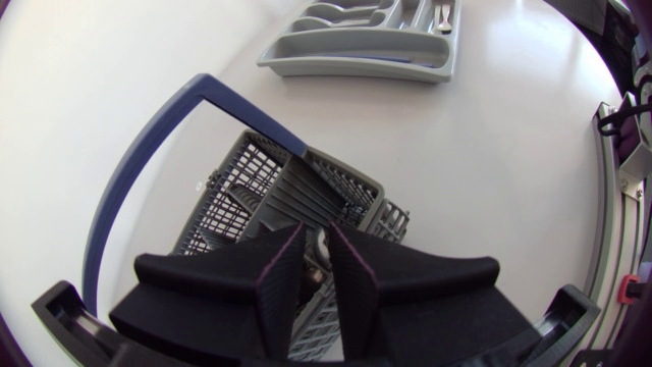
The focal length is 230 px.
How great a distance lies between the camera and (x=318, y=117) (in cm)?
34.8

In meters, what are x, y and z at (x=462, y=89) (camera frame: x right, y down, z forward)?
(0.194, -0.103, 0.251)

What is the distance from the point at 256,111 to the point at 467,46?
0.35 metres

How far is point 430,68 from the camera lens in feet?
0.81

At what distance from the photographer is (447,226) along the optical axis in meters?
0.20

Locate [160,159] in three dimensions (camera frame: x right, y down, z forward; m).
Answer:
(-0.464, -0.021, 0.576)

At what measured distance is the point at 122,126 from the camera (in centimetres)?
46.3

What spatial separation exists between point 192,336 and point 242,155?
19.7 centimetres

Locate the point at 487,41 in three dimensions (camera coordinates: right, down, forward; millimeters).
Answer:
(280, -205, 258)

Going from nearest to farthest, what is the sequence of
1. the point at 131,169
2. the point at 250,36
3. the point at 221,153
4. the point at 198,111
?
the point at 131,169 < the point at 221,153 < the point at 198,111 < the point at 250,36

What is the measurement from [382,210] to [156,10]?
743 millimetres

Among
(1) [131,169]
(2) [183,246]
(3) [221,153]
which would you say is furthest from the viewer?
(3) [221,153]

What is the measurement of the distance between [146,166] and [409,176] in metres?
0.67

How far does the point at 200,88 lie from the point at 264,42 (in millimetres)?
628

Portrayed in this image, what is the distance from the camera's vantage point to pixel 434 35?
10.43 inches

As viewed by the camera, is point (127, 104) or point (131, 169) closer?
point (131, 169)

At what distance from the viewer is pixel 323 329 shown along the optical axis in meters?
0.14

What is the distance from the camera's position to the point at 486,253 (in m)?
0.16

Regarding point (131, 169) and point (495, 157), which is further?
point (495, 157)

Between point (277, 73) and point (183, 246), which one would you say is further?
point (277, 73)

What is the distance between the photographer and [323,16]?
470 mm

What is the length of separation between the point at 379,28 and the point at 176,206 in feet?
1.73

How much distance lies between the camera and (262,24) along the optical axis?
717 mm
